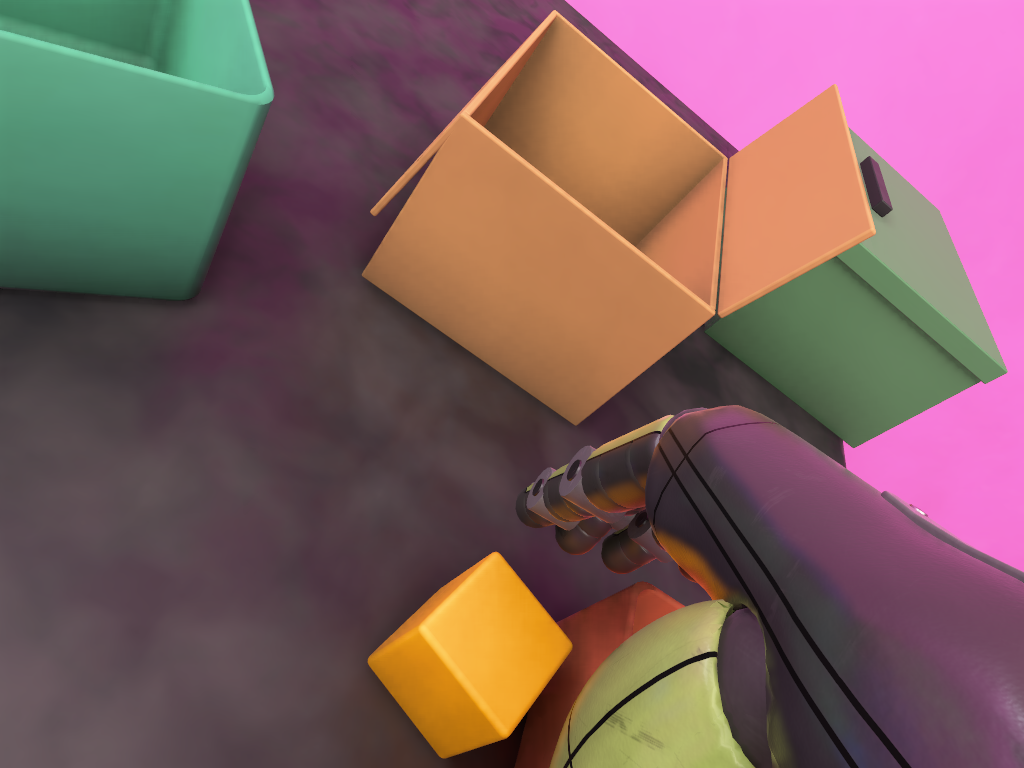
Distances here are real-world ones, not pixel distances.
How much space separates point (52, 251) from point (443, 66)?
30.5cm

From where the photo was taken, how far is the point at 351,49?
38.7 centimetres

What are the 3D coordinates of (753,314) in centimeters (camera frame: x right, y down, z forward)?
(15.0, -4.3, 41.9)

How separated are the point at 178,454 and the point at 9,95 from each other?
4.10 inches

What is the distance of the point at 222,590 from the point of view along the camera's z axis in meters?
0.195

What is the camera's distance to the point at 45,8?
0.844 feet

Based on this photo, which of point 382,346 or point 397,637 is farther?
point 382,346

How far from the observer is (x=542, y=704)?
219 millimetres

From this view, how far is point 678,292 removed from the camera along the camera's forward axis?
0.844 ft

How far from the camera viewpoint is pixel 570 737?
0.103 metres

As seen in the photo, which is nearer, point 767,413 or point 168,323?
point 168,323

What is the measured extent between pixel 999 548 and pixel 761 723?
5.003ft

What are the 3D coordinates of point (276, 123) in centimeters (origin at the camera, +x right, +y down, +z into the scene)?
(-11.1, -12.2, 31.7)

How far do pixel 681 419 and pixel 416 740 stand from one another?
0.135 m

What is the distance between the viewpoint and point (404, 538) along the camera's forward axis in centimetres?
23.7

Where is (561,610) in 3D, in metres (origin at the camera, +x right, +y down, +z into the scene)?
(0.019, 0.086, 0.257)

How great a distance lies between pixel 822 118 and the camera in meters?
0.312

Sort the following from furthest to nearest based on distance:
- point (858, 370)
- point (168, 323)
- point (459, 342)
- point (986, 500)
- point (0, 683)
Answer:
point (986, 500) > point (858, 370) > point (459, 342) > point (168, 323) > point (0, 683)

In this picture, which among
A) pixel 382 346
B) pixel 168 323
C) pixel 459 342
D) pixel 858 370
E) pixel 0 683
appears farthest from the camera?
pixel 858 370

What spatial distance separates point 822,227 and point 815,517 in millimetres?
183

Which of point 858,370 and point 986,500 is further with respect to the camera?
point 986,500

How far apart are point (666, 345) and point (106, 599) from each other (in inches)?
8.20

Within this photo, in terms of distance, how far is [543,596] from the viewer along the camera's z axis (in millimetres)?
256
